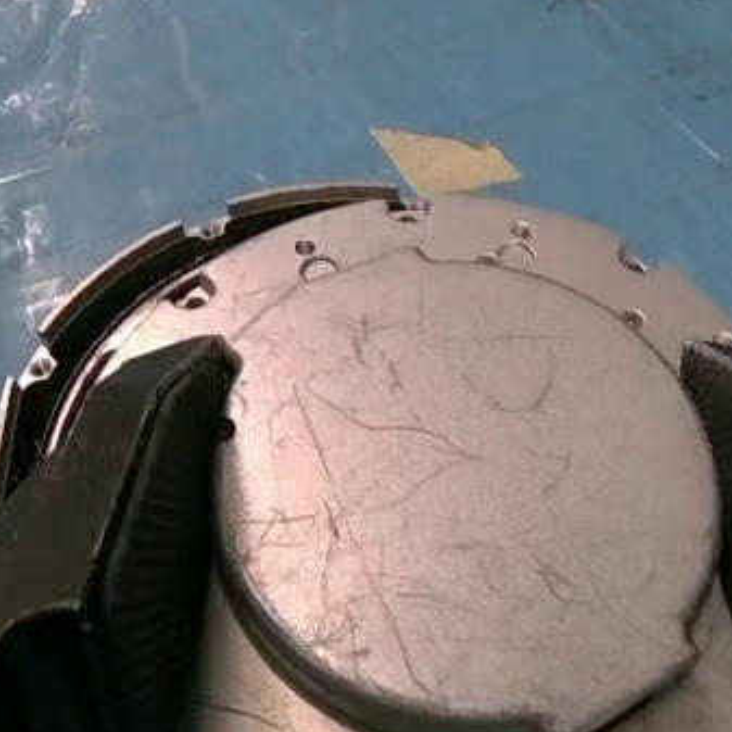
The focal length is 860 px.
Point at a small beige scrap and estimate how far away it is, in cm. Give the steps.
Pixel: (435, 163)
Edges: (392, 159), (519, 177)
Span in pixels = √((519 − 392)² + (177 − 159)²) = 128 px
Real span ≈ 2.9 cm
Distance from the camera = focal length × real span ÷ span in pixels = 860 × 2.9 ÷ 128 = 19.5 cm
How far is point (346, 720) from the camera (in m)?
0.077
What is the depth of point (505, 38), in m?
0.231
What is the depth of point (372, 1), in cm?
24.7
